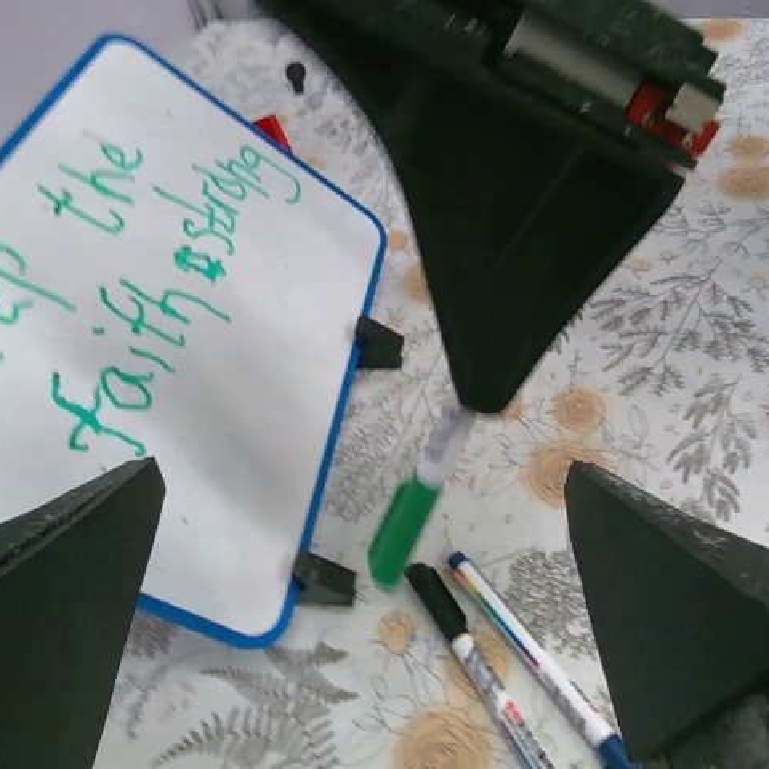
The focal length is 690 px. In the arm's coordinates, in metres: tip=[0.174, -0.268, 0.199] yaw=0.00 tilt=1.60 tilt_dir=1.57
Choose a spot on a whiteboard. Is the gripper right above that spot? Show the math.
Whiteboard: at (233, 463)
Going straight down, the gripper lands at: (465, 729)
Error right in the image ≈ -0.093 m
Error up in the image ≈ 0.107 m
Image right, in the arm's axes = (cos(yaw), sin(yaw)) = (cos(0.00), sin(0.00)) = (1.000, 0.000)
Image up, in the arm's axes = (-sin(yaw), cos(yaw)) = (0.000, 1.000)
Move = error right × image right + error up × image up = -0.093 × (1.000, 0.000) + 0.107 × (0.000, 1.000) = (-0.093, 0.107) m
Goal = tip + move = (0.174, -0.268) + (-0.093, 0.107) = (0.081, -0.161) m
Distance to move = √((-0.093)² + 0.107²) = 0.142 m
Lined up (within 0.02 m)? 0.142 ≥ 0.02, so no
